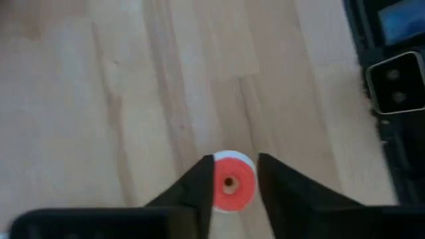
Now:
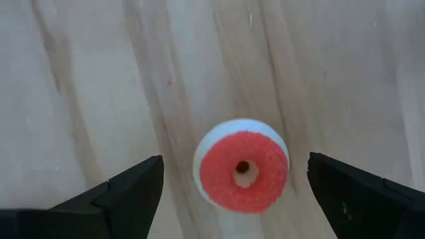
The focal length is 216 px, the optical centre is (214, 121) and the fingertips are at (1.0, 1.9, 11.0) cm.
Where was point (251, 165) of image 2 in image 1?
[234, 180]
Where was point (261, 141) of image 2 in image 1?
[241, 164]
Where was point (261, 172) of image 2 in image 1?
[241, 184]
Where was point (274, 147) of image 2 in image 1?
[248, 168]
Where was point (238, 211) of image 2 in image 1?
[226, 210]
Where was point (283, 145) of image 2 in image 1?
[253, 166]
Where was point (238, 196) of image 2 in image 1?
[226, 200]
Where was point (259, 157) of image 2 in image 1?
[239, 174]
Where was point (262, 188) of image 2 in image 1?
[241, 193]
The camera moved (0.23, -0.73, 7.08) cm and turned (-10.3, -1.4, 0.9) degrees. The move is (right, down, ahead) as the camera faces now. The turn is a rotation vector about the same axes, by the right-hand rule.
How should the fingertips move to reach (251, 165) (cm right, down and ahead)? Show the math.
Same point in image 1: (234, 180)
Lens distortion: small
Without the rotation = (234, 180) rotated by (10.3, 1.4, -0.9) degrees = (239, 140)
Shift in y = 140 − 165 = -25 px
Pixels from centre = 140 − 121 = 19 px
Depth = (focal length × move down − pixels from centre × move ahead) ÷ shift = (216 × (-0.73) − 19 × 7.08) ÷ (-25) = (-157.68 − 134.52) ÷ (-25) = -292.2 ÷ (-25) = 11.7 cm
Right of the camera = (x − centre x) × depth ÷ focal length = (251 − 214) × 11.7 ÷ 216 = 2.0 cm
Down from the camera = (y − centre y) × depth ÷ focal length = (165 − 121) × 11.7 ÷ 216 = 2.4 cm
Offset = (right, down, depth) − fingertips = (2.0, 2.4, 11.7) − (1.0, 1.9, 11.0) = (1.0, 0.5, 0.7) cm
Would closing now pinch that exact spot? maybe
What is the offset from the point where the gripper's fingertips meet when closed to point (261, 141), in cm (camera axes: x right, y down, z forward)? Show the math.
Same point in image 1: (241, 164)
Lens distortion: small
Without the rotation = (241, 164) rotated by (10.3, 1.4, -0.9) degrees = (246, 124)
Shift in y = 124 − 141 = -17 px
Pixels from centre = 124 − 121 = 3 px
Depth = (focal length × move down − pixels from centre × move ahead) ÷ shift = (216 × (-0.73) − 3 × 7.08) ÷ (-17) = (-157.68 − 21.24) ÷ (-17) = -178.92 ÷ (-17) = 10.5 cm
Right of the camera = (x − centre x) × depth ÷ focal length = (261 − 214) × 10.5 ÷ 216 = 2.3 cm
Down from the camera = (y − centre y) × depth ÷ focal length = (141 − 121) × 10.5 ÷ 216 = 1.0 cm
Offset = (right, down, depth) − fingertips = (2.3, 1.0, 10.5) − (1.0, 1.9, 11.0) = (1.3, -0.9, -0.5) cm
Would closing now pinch that exact spot? maybe
